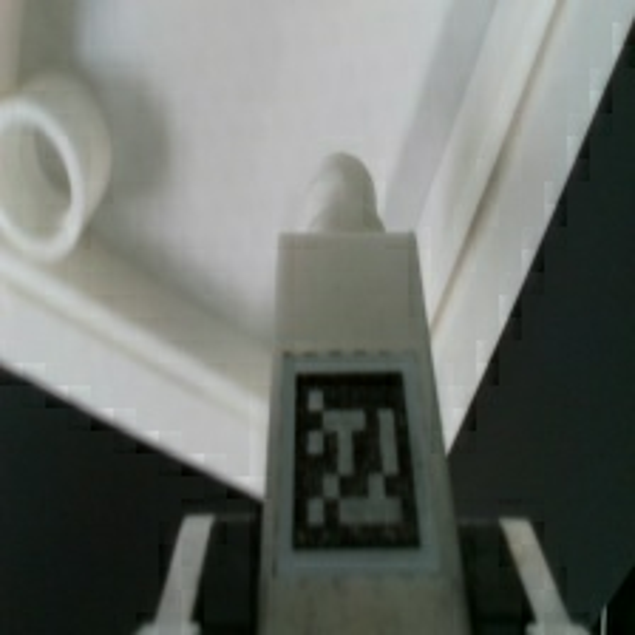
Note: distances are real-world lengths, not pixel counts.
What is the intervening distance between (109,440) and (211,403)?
2.66 inches

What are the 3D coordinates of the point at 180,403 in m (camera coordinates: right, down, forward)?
(-0.056, 0.020, 0.177)

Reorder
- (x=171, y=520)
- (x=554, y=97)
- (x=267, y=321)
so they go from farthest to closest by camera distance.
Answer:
(x=171, y=520), (x=267, y=321), (x=554, y=97)

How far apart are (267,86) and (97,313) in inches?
3.12

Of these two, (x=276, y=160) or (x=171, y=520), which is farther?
(x=171, y=520)

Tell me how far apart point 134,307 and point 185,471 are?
6.4 centimetres

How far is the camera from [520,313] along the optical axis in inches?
8.06

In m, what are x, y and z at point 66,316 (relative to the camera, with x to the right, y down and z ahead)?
(-0.093, 0.001, 0.164)

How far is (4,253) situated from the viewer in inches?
6.23

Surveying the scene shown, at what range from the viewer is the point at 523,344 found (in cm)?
20.9

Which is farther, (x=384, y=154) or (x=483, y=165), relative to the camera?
(x=384, y=154)

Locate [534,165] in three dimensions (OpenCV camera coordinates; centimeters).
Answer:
(7.3, -2.8, 15.4)

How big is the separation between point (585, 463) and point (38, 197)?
25.6 cm

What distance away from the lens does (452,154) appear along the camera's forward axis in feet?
0.572

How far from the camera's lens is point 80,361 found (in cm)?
17.0

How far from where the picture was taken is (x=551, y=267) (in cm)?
19.9

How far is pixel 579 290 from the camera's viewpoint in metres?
0.202

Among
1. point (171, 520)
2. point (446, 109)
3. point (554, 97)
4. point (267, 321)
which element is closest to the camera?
point (554, 97)

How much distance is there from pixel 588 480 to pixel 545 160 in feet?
0.416

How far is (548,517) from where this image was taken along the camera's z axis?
23.8 centimetres

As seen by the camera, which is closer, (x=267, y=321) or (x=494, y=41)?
(x=494, y=41)

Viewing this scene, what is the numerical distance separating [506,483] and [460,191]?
0.110 m

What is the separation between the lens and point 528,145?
0.152 meters
